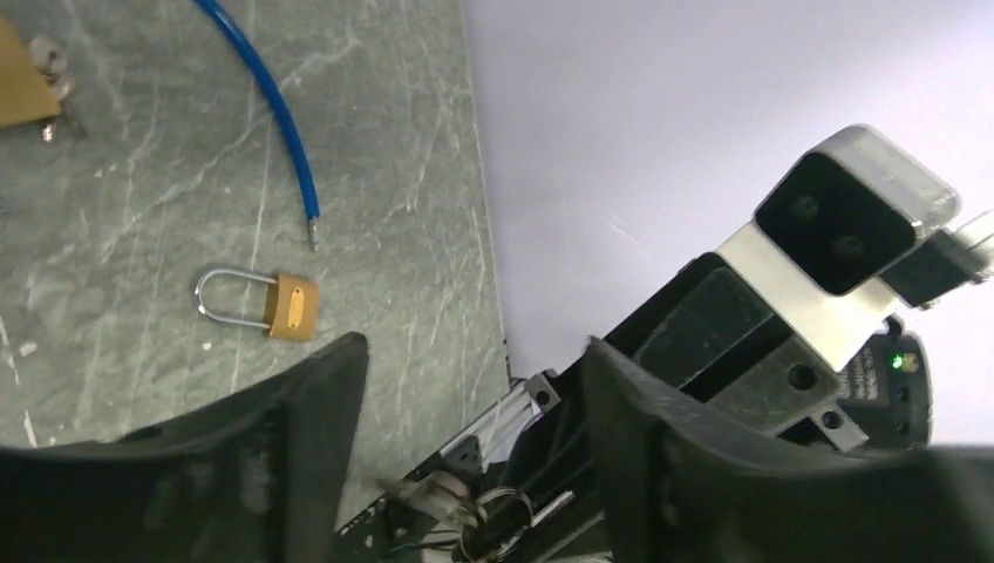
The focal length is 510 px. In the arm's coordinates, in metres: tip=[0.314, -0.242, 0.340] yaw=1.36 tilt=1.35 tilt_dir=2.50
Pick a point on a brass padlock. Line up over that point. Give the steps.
Brass padlock: pixel (287, 323)
Where the gripper would land: (17, 361)
Error right in the picture ≈ 0.179 m
Error up in the picture ≈ 0.043 m
Picture right, in the arm's axes = (cos(yaw), sin(yaw)) = (cos(1.36), sin(1.36)) = (0.209, 0.978)
Picture up, in the arm's axes = (-sin(yaw), cos(yaw)) = (-0.978, 0.209)
Move = error right × picture right + error up × picture up = 0.179 × (0.209, 0.978) + 0.043 × (-0.978, 0.209) = (-0.005, 0.184) m
Goal = tip + move = (0.314, -0.242) + (-0.005, 0.184) = (0.309, -0.058) m
Length of the move = √((-0.005)² + 0.184²) = 0.184 m
Lined up before the move (within 0.02 m)? 0.184 ≥ 0.02, so no
